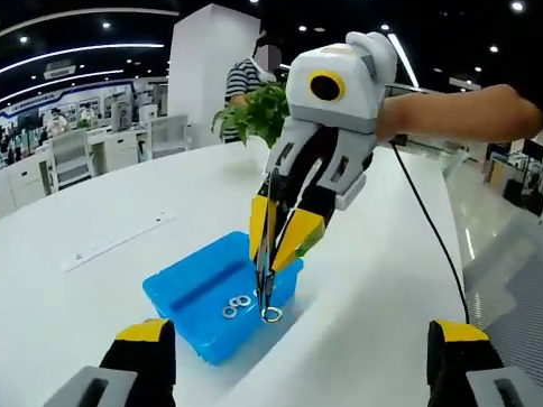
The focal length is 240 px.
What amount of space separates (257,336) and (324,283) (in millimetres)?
132

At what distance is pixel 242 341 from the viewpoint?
22.3 cm

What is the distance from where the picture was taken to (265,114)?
2.282 ft

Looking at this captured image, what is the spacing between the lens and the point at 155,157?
2.336m

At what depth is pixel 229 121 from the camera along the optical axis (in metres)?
0.699

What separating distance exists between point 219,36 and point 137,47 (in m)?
2.526

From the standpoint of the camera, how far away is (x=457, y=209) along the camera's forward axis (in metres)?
2.735

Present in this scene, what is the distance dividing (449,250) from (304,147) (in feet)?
1.367

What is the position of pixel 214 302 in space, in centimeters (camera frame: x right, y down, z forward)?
(-7.6, 12.5, 28.0)

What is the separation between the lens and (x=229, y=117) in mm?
705

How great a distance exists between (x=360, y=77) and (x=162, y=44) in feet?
17.895

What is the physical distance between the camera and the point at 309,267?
35.6 centimetres

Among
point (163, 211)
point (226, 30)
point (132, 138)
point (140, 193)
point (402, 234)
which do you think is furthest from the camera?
point (226, 30)

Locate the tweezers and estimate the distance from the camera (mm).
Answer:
(264,285), 163 mm

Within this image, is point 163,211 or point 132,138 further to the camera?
point 132,138

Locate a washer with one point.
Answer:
[270,313]

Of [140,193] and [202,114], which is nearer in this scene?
[140,193]

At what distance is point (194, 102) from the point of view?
3.071m

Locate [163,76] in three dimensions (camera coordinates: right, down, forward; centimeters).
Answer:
(-248.8, -282.7, 436.6)
